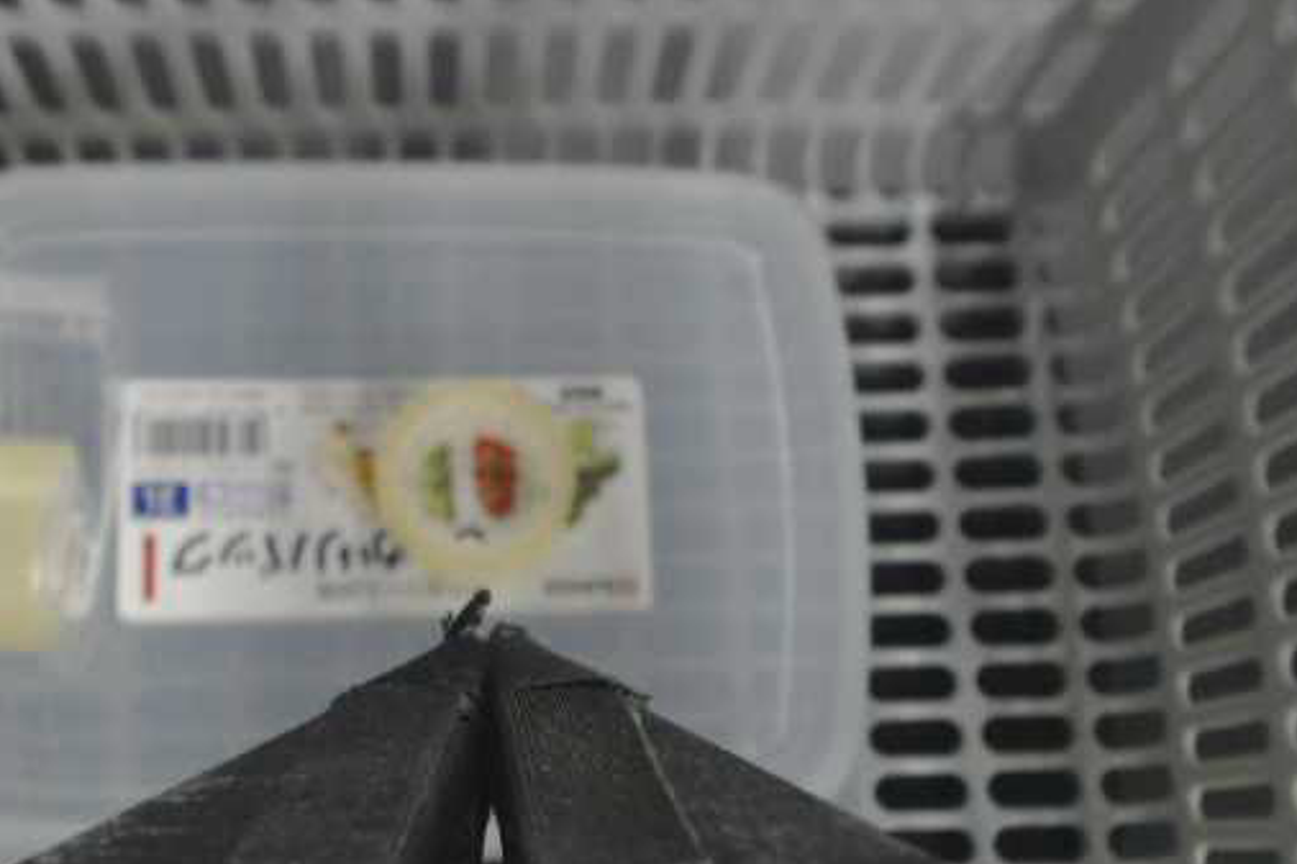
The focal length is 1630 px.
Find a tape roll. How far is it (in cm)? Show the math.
Position in the image: (475, 462)
Opposite edges: (375, 481), (572, 481)
Apparent size = 572 - 375 = 197 px
Real size ≈ 4.3 cm
Depth = focal length * real size / apparent size = 1630 * 4.3 / 197 = 35.6 cm
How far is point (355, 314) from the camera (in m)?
0.364
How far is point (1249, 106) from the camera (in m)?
0.356
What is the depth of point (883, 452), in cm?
43.9
